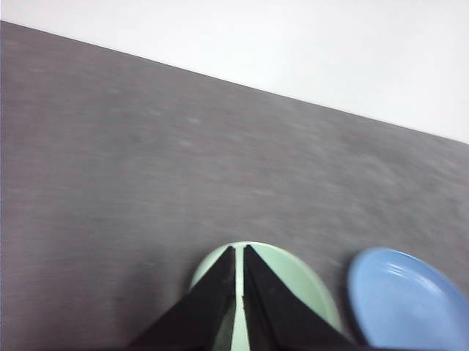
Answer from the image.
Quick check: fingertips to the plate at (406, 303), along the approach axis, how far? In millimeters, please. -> Around 237 millimetres forward.
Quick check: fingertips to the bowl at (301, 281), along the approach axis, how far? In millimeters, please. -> Around 176 millimetres forward.
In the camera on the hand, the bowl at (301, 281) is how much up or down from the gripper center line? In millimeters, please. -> Shift 149 millimetres down to line up.
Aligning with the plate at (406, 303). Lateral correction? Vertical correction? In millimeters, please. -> 210 millimetres right and 231 millimetres down should do it.
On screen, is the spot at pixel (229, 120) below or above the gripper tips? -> In the picture, the spot at pixel (229, 120) is above the gripper tips.
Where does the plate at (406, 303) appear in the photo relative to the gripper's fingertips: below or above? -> The plate at (406, 303) appears below the gripper's fingertips in the photo.
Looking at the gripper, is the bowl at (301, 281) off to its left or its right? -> Going by the photo, right.
